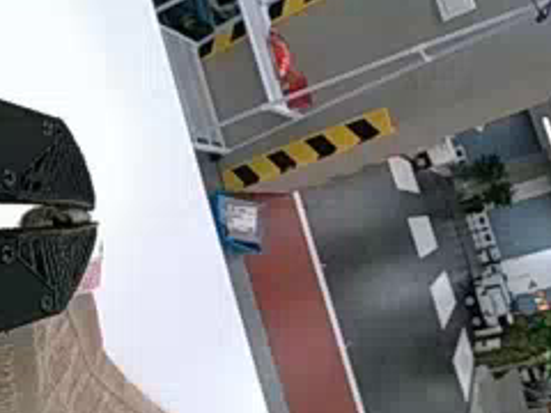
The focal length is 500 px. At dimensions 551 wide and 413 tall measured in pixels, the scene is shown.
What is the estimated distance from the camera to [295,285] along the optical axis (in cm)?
276.3

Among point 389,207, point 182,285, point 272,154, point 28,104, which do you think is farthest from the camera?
point 389,207

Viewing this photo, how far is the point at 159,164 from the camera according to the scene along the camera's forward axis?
47.6 centimetres

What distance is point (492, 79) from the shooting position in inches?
72.21

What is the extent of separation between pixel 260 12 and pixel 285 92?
35.5 cm

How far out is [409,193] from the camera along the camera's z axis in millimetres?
7338

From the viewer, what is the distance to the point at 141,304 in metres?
0.402

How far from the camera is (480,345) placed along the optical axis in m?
8.558

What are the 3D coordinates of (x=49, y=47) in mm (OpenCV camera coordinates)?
(-182, -128, 395)

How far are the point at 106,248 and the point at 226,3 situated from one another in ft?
7.102

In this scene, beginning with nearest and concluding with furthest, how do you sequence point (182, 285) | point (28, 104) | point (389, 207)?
point (28, 104) < point (182, 285) < point (389, 207)

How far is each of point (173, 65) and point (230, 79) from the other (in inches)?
11.15

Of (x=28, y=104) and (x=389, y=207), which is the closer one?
(x=28, y=104)

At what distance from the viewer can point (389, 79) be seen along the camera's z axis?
1839 millimetres

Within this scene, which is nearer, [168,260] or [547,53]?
[168,260]

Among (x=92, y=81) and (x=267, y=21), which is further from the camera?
(x=267, y=21)

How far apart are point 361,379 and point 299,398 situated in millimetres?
984

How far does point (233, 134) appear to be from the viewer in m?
2.246

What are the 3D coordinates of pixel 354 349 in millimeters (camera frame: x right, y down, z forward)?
(523, 958, 3310)

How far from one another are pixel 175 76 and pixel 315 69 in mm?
588

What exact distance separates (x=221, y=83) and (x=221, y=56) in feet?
0.414

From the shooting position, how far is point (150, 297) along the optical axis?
41.3cm

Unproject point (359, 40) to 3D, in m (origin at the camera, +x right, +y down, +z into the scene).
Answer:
(0.336, -0.672, 2.029)
